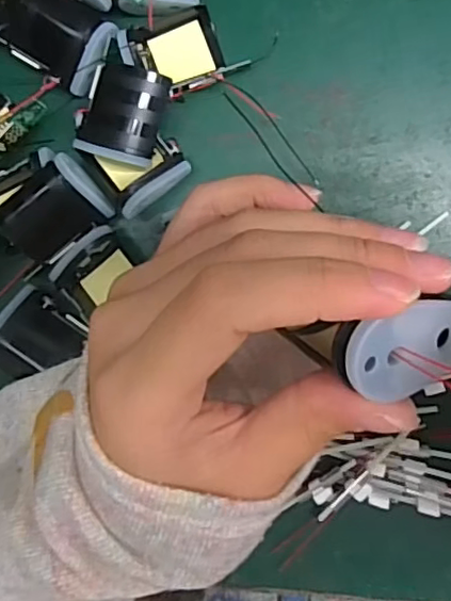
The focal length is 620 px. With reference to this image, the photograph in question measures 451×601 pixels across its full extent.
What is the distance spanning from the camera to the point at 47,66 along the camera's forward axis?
0.885 feet

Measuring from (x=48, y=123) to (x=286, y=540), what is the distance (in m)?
0.214

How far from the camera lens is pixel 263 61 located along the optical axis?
0.267 m

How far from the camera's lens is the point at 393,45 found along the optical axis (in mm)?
261

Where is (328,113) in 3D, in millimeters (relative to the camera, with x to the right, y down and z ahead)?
(46, -83, 267)

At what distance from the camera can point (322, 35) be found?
0.868 feet

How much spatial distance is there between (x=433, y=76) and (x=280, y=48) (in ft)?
0.220

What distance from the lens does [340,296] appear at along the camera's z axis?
0.424ft

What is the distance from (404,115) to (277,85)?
0.186 feet

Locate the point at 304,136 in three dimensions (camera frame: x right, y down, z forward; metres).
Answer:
(0.035, -0.073, 0.269)

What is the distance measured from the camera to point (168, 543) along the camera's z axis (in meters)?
0.178

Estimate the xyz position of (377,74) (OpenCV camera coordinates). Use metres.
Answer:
(0.067, -0.100, 0.263)

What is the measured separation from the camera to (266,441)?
164 mm

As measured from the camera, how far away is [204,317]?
130mm

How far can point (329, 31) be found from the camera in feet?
0.866

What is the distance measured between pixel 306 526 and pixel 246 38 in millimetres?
213

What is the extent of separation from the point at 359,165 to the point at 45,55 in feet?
0.493
